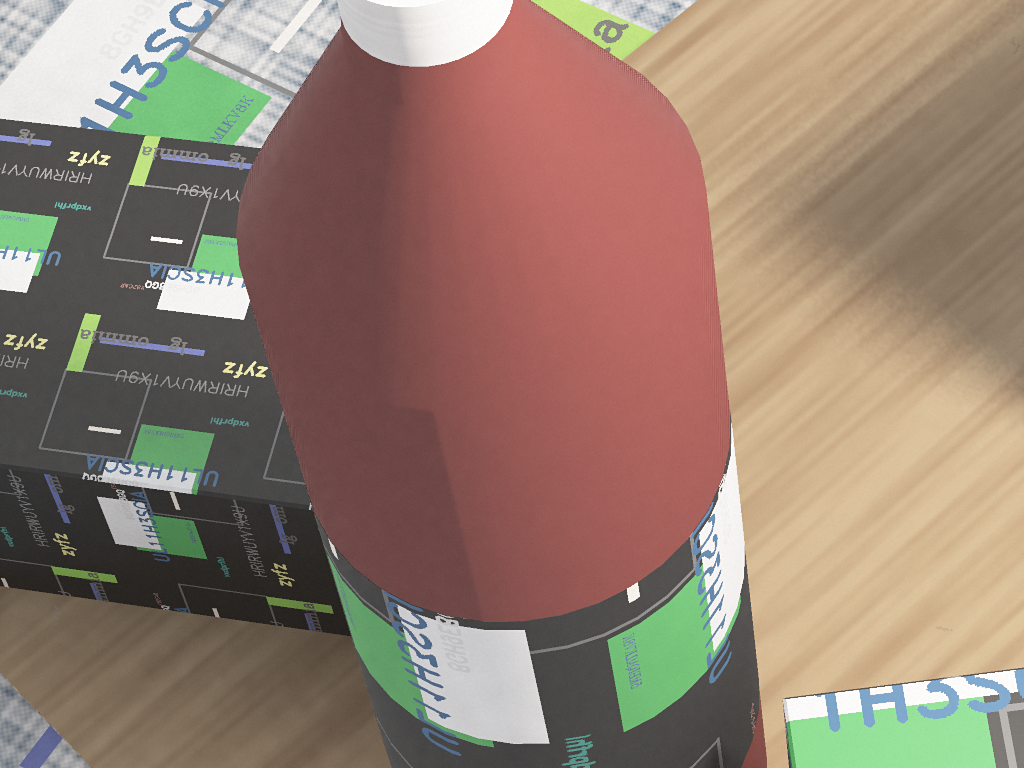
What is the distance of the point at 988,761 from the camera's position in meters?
0.736

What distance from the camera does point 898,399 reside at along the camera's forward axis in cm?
89.5

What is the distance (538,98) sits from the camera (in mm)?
608

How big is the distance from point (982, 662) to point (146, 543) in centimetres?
20.5

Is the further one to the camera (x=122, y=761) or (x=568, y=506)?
(x=122, y=761)

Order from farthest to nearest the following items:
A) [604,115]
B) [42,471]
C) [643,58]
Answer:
1. [643,58]
2. [42,471]
3. [604,115]

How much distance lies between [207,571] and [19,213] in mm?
103

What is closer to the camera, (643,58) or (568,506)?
(568,506)

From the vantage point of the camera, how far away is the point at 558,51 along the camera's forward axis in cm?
61.5

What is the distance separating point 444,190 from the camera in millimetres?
608

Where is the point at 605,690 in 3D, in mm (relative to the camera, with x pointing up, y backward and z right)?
(-63, -723, 19)

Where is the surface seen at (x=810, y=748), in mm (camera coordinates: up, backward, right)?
(-77, -742, 63)

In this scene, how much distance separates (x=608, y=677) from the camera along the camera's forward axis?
2.357 feet

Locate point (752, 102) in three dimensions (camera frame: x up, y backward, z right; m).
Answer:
(0.076, -0.951, 0.065)

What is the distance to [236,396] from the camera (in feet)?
2.761

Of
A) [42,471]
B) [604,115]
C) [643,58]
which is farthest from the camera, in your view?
[643,58]

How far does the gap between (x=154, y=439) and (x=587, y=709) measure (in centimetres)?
15.9

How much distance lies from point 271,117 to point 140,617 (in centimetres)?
16.0

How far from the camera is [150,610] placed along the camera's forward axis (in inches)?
34.83

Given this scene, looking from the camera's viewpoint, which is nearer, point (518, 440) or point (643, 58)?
point (518, 440)

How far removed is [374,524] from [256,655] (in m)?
0.205

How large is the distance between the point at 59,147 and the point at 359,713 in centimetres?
16.3

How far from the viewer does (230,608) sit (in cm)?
87.5
